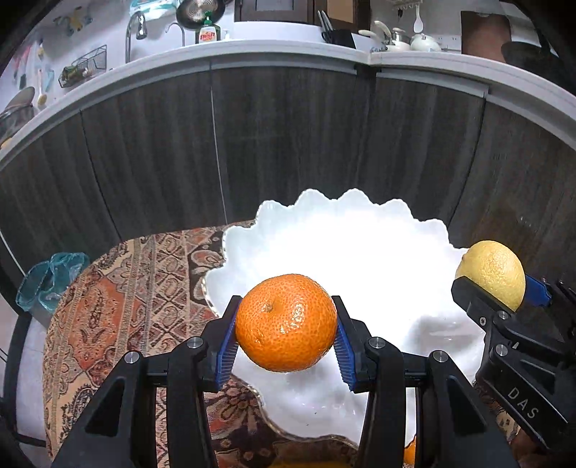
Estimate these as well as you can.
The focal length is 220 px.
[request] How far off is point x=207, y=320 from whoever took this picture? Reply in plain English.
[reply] The camera is 208 mm from point x=207, y=320.
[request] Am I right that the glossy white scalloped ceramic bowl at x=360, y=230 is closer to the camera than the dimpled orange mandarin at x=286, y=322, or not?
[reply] No.
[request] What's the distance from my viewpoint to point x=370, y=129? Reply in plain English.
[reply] Estimated at 554 mm.
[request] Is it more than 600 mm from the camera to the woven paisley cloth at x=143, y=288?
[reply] No.
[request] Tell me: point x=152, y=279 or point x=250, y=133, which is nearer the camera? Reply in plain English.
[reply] Going with point x=152, y=279.
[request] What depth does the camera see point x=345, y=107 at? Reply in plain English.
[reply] It's 532 mm away.
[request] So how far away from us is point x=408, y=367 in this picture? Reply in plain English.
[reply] I'd say 63 mm.
